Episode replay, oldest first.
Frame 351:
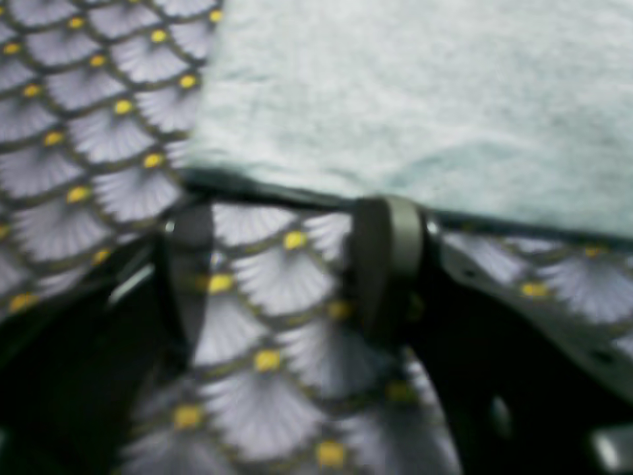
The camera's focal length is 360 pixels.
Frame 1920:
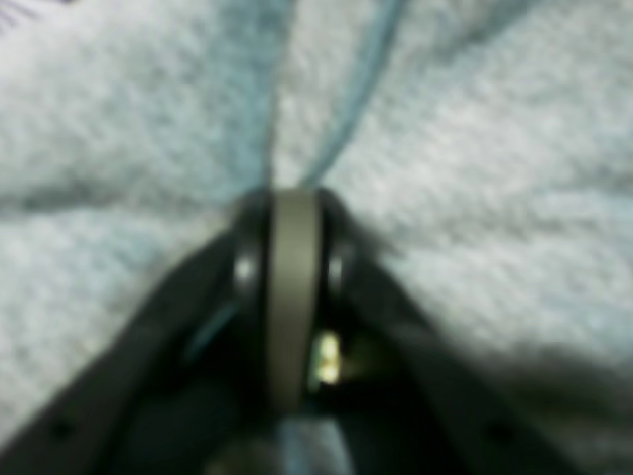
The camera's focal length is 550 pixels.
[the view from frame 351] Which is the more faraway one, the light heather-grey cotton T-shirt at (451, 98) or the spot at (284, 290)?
The light heather-grey cotton T-shirt at (451, 98).
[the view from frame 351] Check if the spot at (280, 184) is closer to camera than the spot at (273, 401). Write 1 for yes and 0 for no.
0
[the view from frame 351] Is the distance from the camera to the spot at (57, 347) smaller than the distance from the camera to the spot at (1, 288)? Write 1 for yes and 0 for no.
1
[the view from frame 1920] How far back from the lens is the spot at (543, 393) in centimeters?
11.9 centimeters.
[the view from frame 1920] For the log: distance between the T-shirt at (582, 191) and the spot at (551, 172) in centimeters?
0.8 centimeters.
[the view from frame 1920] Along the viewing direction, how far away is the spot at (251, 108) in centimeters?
11.4 centimeters.
